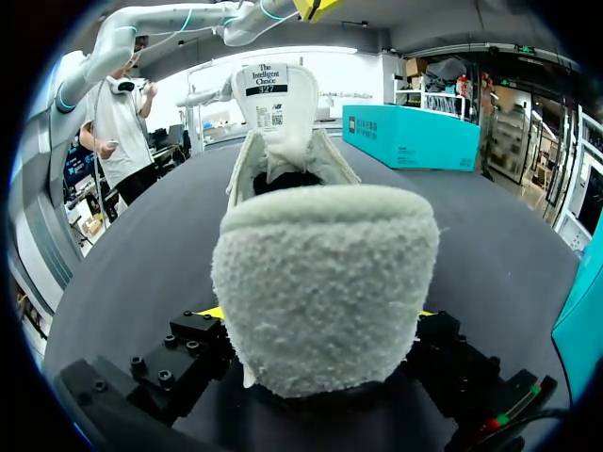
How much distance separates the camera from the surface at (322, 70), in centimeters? about 308.8 cm
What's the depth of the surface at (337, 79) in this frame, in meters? about 3.195 m
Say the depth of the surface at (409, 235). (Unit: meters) about 0.051 m
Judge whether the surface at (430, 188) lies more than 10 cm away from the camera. yes
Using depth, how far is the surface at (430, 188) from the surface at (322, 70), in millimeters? about 4292 mm
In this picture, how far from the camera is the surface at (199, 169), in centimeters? about 49.9 cm
